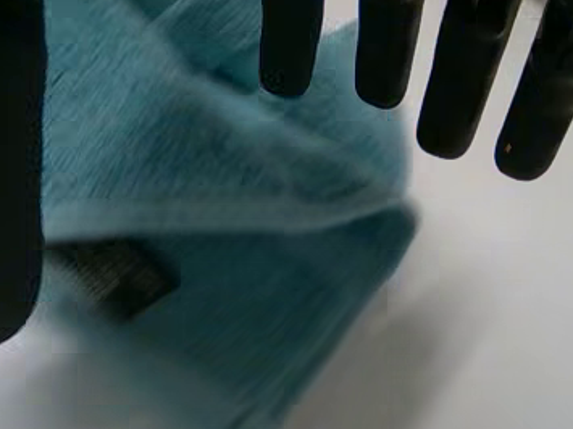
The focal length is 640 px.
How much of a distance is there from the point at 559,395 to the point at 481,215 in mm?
122

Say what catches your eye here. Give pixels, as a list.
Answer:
- towel (188, 163)

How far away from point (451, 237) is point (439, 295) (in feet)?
0.152

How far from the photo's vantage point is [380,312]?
13.10 inches

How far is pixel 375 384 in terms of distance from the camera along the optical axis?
30.4 cm

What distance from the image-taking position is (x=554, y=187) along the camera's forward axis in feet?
1.445

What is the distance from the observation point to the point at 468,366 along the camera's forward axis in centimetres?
32.5

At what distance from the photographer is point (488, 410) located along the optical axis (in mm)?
311

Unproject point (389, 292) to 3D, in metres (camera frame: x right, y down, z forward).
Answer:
(0.056, 0.043, 0.344)

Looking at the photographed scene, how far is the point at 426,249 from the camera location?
1.217 ft

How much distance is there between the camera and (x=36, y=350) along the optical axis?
0.272 meters

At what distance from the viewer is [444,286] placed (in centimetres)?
35.6

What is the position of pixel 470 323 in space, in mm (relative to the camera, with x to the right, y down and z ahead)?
(100, 59, 343)

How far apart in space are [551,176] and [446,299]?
0.509ft

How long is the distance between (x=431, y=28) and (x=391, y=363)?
336 mm
